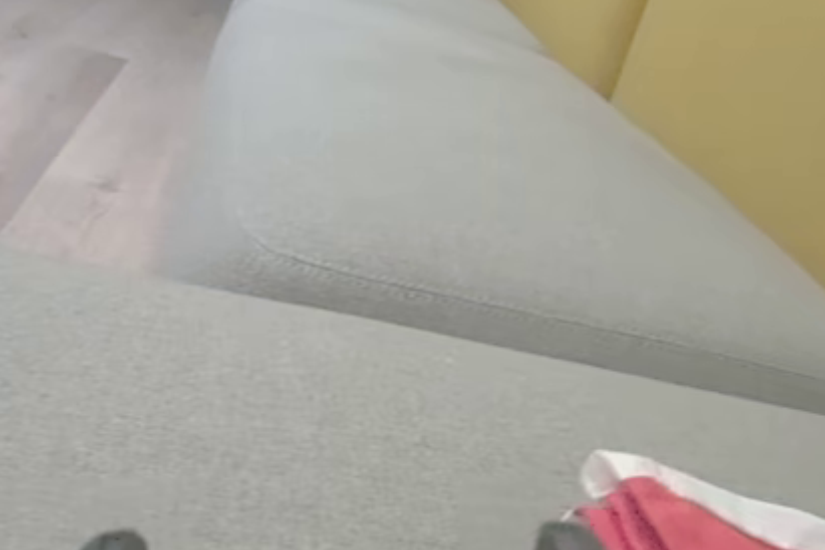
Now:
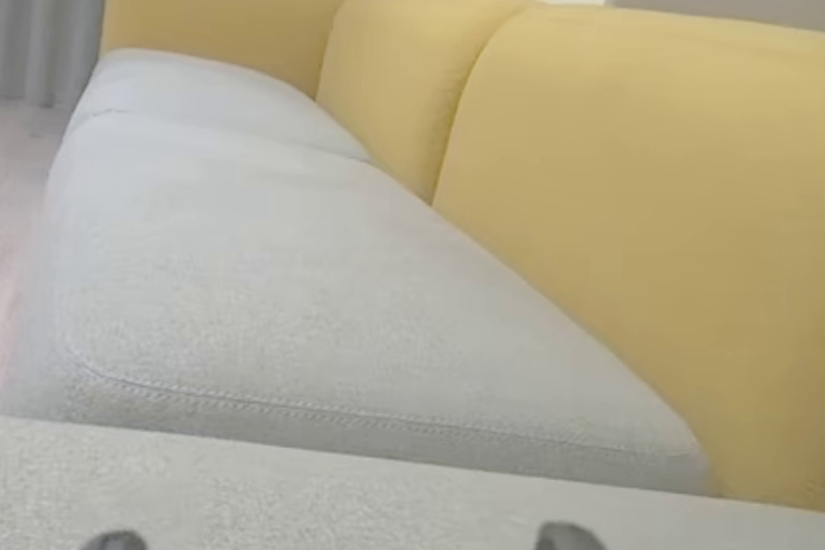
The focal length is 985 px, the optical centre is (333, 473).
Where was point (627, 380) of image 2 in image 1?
[824, 303]
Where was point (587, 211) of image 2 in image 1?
[790, 118]
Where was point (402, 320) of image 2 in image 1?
[587, 217]
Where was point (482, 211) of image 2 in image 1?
[666, 114]
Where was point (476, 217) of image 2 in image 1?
[659, 120]
